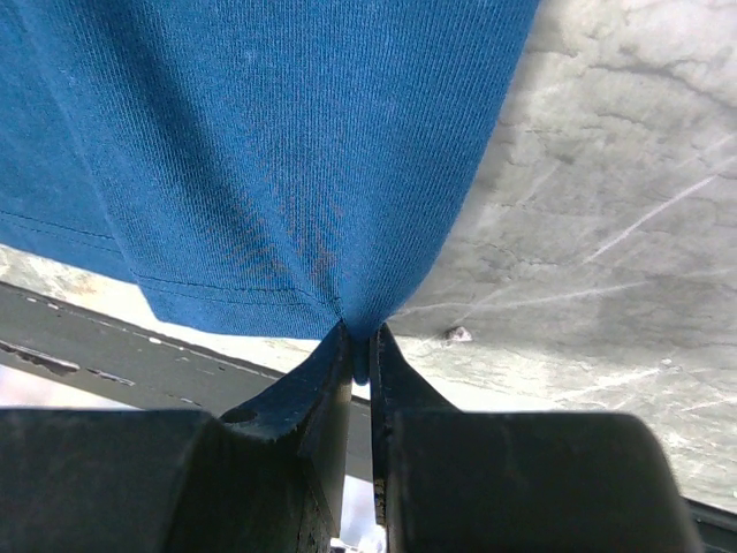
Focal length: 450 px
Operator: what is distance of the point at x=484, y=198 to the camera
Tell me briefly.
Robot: Approximately 0.100 meters.
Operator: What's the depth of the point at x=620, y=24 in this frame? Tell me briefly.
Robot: About 0.068 meters.
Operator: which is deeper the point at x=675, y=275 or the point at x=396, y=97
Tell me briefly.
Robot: Probably the point at x=675, y=275.
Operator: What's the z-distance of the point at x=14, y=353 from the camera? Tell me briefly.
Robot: The depth is 0.263 meters.
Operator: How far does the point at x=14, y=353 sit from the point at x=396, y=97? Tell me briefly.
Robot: Looks like 0.294 meters.
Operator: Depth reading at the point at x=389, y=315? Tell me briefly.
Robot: 0.131 meters, roughly.
